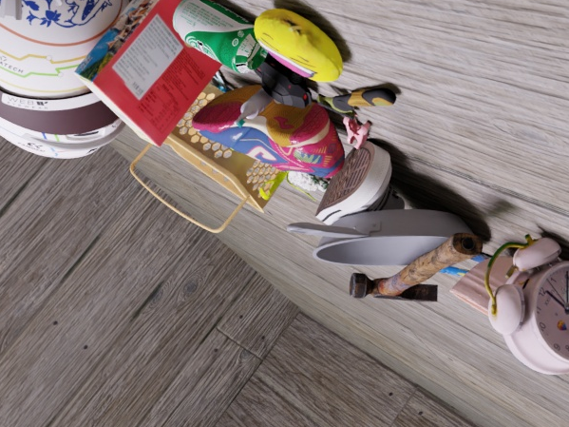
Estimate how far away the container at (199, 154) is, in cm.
119.3
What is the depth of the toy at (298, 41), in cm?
81.3
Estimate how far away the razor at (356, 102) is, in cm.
86.6
